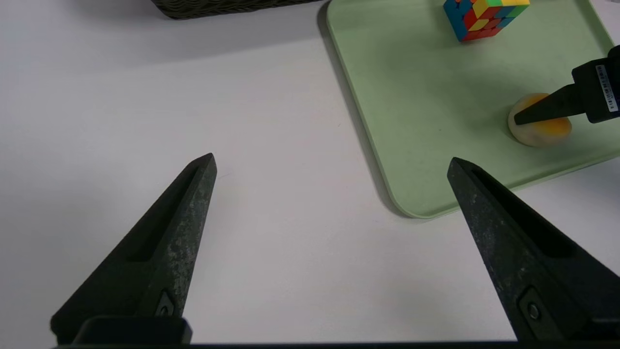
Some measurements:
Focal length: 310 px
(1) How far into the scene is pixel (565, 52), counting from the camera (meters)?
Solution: 0.405 meters
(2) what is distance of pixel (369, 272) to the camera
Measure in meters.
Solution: 0.289 meters
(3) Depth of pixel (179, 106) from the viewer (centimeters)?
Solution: 30.2 centimeters
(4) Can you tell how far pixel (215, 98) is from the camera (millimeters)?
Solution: 310 millimeters
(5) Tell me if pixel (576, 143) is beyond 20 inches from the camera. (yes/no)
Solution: no
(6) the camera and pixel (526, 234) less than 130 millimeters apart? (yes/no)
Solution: yes
